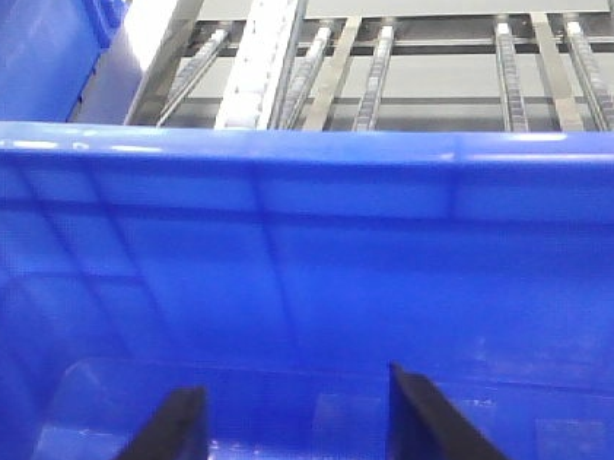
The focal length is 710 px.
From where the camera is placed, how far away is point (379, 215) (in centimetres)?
25.3

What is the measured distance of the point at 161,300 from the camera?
32.0 cm

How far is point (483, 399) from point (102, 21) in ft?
1.317

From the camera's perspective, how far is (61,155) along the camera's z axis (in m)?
0.255

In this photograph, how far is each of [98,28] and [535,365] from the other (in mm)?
409

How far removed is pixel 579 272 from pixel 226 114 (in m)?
0.273

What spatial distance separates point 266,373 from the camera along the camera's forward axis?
1.173 ft

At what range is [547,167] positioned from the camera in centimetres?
22.6

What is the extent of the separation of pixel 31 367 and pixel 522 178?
247mm

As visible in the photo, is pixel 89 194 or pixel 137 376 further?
pixel 137 376

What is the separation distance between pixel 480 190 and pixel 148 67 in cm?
36.4

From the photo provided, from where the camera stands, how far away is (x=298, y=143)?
24.2cm

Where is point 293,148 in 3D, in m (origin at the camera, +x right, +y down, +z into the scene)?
(-0.004, -0.028, 0.241)

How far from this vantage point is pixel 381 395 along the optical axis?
1.125 ft

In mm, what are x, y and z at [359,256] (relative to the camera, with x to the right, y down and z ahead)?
(20, 10, 274)

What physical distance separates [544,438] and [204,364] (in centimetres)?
16.5

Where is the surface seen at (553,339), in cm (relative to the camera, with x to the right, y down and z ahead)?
(10.2, 4.5, 29.8)

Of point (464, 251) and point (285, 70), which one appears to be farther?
point (285, 70)

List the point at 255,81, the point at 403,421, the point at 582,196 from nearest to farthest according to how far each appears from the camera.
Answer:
1. the point at 403,421
2. the point at 582,196
3. the point at 255,81

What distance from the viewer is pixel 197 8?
639mm

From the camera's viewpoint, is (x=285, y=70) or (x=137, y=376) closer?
(x=137, y=376)

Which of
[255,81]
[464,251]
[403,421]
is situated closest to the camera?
[403,421]

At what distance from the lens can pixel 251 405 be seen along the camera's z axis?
0.349 meters
